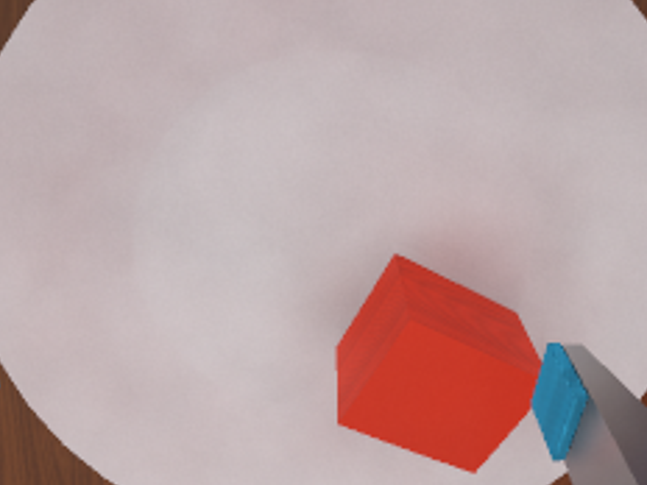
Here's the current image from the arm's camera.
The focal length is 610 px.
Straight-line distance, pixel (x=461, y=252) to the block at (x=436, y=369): 39 millimetres.
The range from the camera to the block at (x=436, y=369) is 134 millimetres.
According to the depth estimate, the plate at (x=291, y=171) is 151 millimetres from the camera.
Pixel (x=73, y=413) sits 164 millimetres from the camera.
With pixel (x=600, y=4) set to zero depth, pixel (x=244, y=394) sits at 65 millimetres.
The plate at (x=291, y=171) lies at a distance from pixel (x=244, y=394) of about 72 millimetres.
